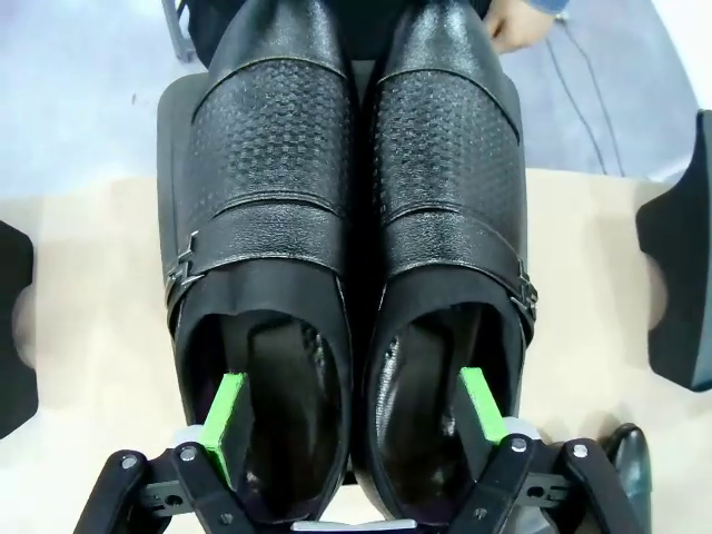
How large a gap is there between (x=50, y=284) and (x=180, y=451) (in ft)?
1.00

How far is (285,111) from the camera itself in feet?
0.50

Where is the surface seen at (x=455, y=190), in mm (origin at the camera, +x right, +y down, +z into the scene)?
(38, -31, 148)

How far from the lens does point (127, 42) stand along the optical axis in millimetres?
1154

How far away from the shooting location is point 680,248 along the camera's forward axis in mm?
279

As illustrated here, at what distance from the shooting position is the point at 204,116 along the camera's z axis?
16.3cm

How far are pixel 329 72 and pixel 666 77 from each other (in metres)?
2.04

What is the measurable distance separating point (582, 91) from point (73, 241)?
62.59 inches

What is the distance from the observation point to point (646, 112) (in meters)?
1.26

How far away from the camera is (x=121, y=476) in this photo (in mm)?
83

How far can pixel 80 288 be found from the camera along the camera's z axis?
29.5cm

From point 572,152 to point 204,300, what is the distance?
1.40 m

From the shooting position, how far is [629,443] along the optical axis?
0.27 metres

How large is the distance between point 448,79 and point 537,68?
1.41 m

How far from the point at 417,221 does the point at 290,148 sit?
0.06 meters

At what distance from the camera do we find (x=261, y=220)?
136 mm

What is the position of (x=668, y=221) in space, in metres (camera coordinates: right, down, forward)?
(0.291, -0.048, 0.293)

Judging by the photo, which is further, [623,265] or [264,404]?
[623,265]

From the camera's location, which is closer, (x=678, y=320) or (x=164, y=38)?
(x=678, y=320)

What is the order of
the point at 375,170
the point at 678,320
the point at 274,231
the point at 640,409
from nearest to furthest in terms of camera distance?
the point at 274,231, the point at 375,170, the point at 678,320, the point at 640,409

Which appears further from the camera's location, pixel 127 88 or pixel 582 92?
pixel 582 92

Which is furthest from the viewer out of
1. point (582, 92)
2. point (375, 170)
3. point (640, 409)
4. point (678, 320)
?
point (582, 92)

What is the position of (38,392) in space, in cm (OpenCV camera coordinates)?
(-29.1, 10.9, 27.7)
